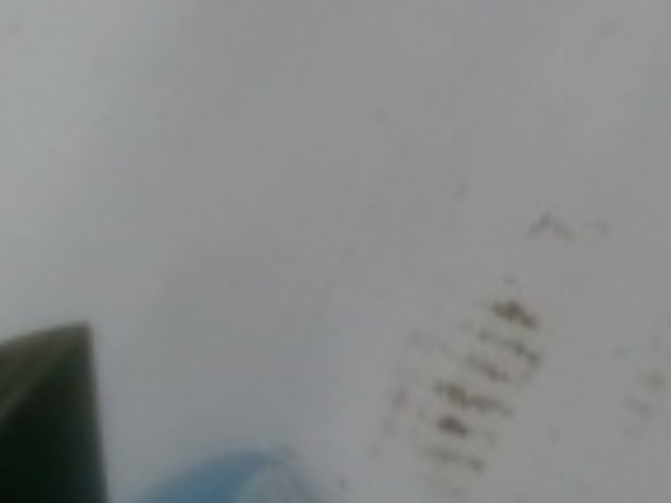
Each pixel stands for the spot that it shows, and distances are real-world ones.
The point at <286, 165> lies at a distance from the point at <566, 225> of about 10.2 cm.
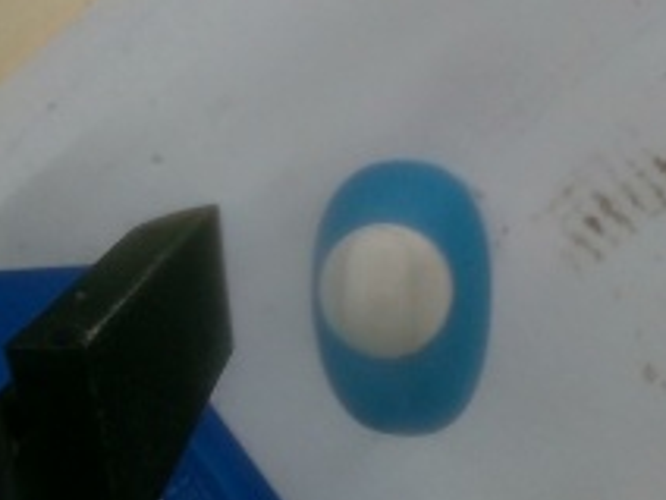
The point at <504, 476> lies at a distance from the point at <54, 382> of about 31.5 cm.
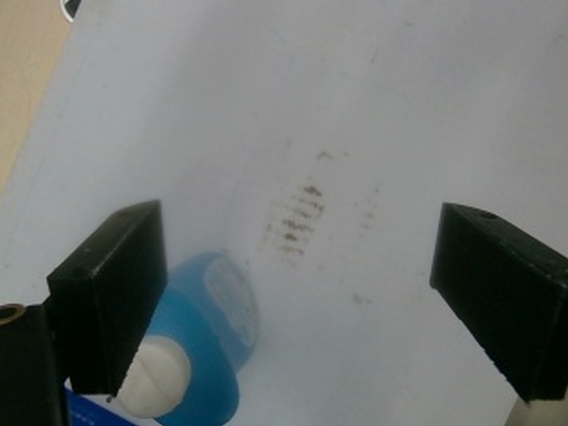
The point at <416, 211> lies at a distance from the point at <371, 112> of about 9.4 cm.
